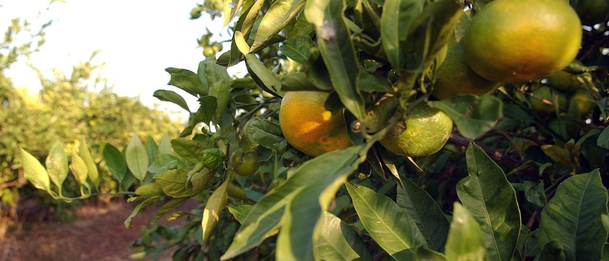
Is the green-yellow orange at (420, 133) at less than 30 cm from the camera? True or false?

false

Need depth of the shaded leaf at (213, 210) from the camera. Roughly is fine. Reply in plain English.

I'd say 54 cm.

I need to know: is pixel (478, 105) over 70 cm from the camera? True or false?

false

